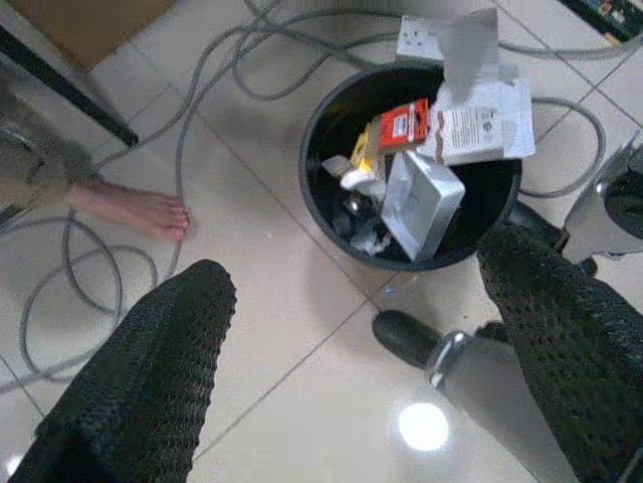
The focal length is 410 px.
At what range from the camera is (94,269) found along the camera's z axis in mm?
689

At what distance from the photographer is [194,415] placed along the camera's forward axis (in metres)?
0.07

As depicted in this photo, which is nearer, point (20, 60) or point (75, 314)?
point (20, 60)

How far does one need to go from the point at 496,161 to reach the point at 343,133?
18.9 cm

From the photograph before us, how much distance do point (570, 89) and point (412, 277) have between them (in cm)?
43.0

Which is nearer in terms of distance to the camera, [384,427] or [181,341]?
[181,341]

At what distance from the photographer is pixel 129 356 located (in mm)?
64

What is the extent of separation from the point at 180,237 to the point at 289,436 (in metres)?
0.36

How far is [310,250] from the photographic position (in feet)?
2.20

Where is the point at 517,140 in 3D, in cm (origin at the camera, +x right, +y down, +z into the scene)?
(20.1, -10.8, 42.6)

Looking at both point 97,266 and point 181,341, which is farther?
point 97,266

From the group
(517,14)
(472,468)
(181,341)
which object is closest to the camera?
(181,341)

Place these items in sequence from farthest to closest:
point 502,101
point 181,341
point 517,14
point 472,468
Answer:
point 517,14 → point 472,468 → point 502,101 → point 181,341

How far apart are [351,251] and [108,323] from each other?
0.47m

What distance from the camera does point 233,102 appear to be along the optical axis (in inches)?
28.60

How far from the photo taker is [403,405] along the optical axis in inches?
24.56

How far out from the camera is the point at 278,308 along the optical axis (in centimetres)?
65.9

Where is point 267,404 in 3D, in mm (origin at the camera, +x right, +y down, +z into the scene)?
(-91, 250, 638)

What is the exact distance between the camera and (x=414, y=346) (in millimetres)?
605

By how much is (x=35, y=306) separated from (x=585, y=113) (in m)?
0.99

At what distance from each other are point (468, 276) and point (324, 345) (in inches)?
10.01

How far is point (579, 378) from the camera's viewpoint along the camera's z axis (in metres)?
0.07

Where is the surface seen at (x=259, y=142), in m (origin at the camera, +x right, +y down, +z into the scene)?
(-0.115, -0.176, 0.711)
